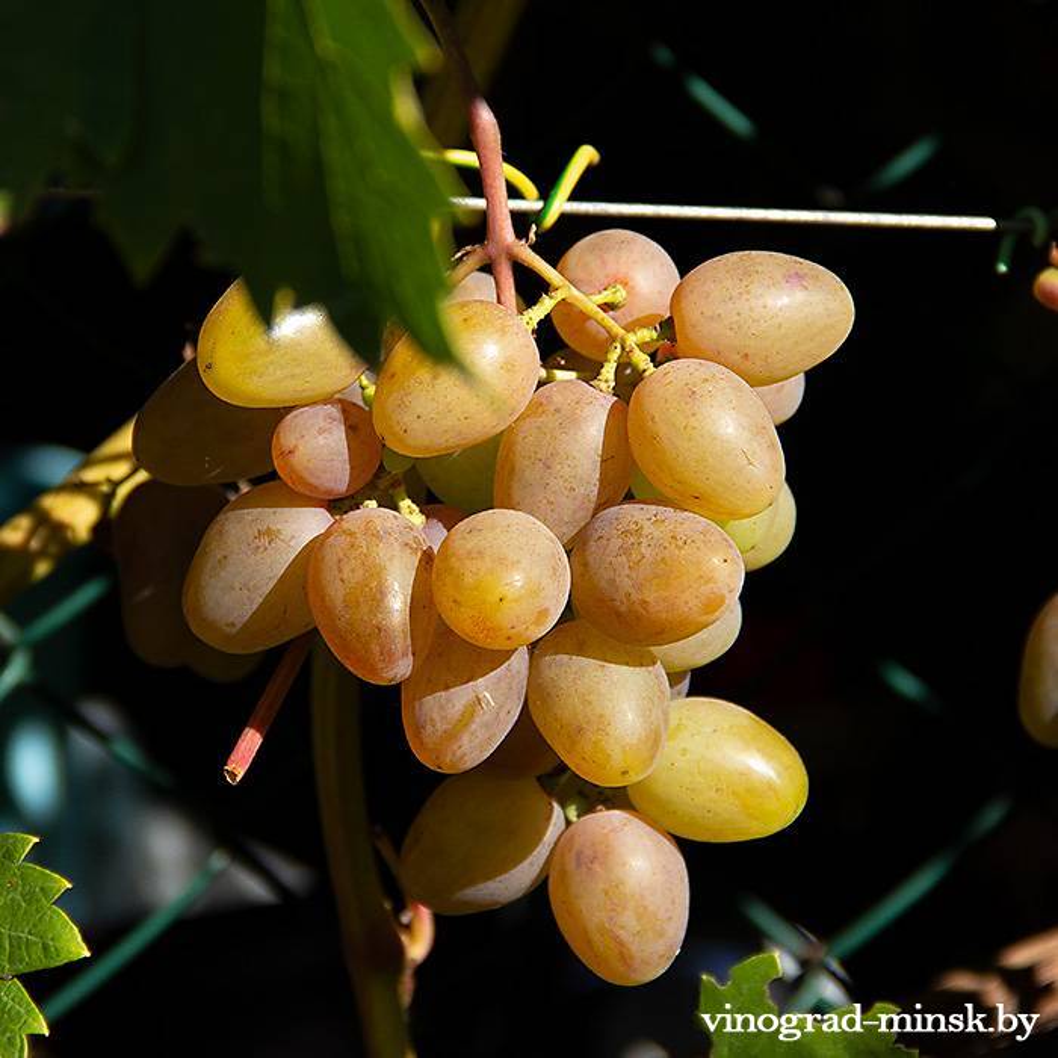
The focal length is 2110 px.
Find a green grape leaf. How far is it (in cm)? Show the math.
Position in the image: (785, 1027)
Endpoints: (699, 1002), (916, 1052)
Span in the image = √((916 - 699)² + (1052 - 1002)²) = 223 px
Actual span ≈ 4.4 cm
Distance from the camera = focal length × actual span / span in the image = 2110 × 4.4 / 223 = 41.6 cm
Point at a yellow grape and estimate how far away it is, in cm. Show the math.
Position in the image: (761, 315)
Endpoints: (671, 312), (853, 316)
Span in the image = √((853 - 671)² + (316 - 312)²) = 182 px
Actual span ≈ 3.2 cm
Distance from the camera = focal length × actual span / span in the image = 2110 × 3.2 / 182 = 37.1 cm
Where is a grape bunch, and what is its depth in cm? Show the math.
Position in the image: (510, 556)
Endpoints: (238, 284), (764, 835)
Span in the image = √((764 - 238)² + (835 - 284)²) = 762 px
Actual span ≈ 13.3 cm
Distance from the camera = focal length × actual span / span in the image = 2110 × 13.3 / 762 = 36.8 cm
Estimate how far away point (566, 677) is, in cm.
36.7
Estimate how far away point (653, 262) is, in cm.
38.7
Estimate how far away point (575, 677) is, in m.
0.366
